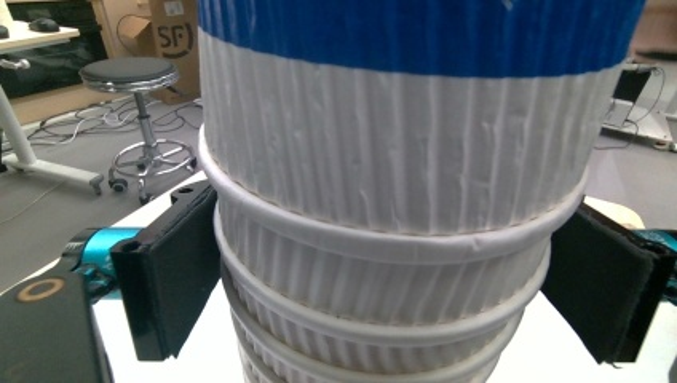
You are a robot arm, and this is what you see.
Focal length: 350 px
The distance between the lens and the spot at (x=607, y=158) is 2.052 meters.
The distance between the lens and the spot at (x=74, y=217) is 1.326 meters.
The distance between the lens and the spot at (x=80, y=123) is 2.002 meters.
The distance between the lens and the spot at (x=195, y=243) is 0.075 meters.
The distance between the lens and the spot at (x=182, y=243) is 0.072 meters.
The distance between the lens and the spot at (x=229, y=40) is 0.041 meters.
